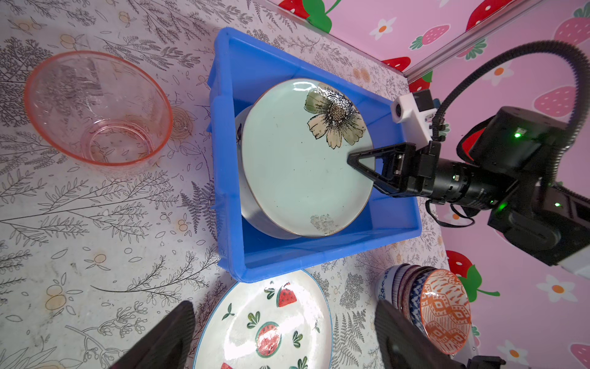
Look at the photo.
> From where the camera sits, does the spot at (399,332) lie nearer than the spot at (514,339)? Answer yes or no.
yes
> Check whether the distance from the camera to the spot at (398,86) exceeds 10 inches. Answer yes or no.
yes
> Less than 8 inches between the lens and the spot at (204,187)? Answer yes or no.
no
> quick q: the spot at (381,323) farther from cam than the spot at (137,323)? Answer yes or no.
no
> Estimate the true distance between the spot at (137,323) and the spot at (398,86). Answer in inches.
It's about 32 inches.
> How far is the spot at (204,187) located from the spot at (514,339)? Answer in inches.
Just about 36 inches.
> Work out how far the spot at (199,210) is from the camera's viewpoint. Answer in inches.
That's 10 inches.
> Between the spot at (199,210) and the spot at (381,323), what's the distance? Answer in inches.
That's roughly 9 inches.
